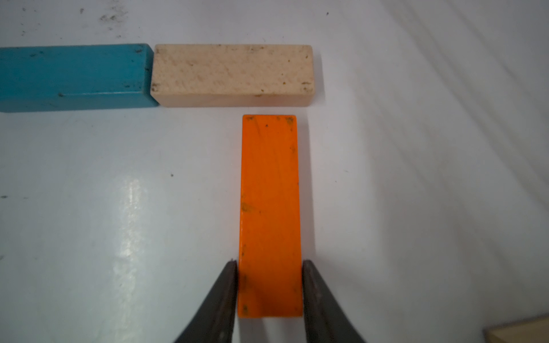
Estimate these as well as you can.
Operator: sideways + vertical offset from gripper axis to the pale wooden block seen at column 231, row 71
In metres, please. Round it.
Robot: 0.02 metres left, 0.08 metres up
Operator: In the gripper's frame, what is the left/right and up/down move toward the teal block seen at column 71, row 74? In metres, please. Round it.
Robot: 0.11 metres left, 0.08 metres up
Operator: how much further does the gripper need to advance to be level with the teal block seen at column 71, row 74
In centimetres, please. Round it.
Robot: 5 centimetres
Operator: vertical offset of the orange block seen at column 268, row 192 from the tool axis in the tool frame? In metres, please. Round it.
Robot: 0.04 metres up
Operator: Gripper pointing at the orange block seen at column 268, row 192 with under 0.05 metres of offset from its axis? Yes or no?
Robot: yes
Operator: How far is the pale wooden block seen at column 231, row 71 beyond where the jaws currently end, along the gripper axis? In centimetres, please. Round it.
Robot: 5 centimetres
